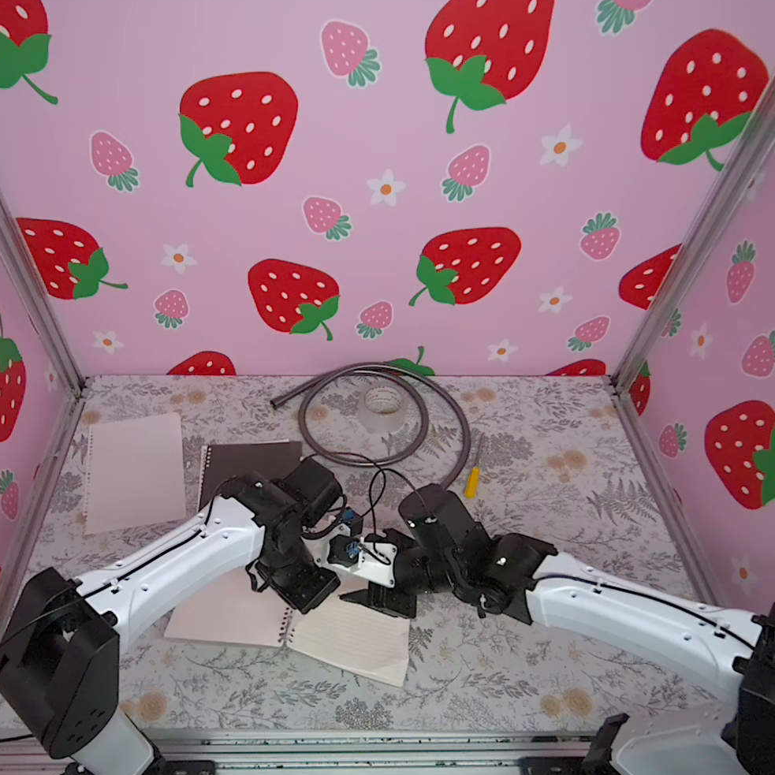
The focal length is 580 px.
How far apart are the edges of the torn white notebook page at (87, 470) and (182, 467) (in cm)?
18.0
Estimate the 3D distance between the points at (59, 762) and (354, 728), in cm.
46.5
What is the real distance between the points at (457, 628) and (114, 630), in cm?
60.6
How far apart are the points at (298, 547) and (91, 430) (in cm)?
65.2
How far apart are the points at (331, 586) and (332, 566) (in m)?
0.051
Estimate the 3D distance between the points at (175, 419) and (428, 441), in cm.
51.4
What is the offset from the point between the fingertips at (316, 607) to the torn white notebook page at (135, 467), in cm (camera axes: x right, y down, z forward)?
-34.7, -18.0, 28.5
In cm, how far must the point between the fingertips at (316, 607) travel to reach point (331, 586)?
10.8
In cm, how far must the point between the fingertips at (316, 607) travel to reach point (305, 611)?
10.9
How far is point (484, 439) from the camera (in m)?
1.141
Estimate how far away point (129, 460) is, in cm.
110.3
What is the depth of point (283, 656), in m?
0.871
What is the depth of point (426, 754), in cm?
78.4
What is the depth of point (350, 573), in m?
0.686
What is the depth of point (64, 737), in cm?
44.4
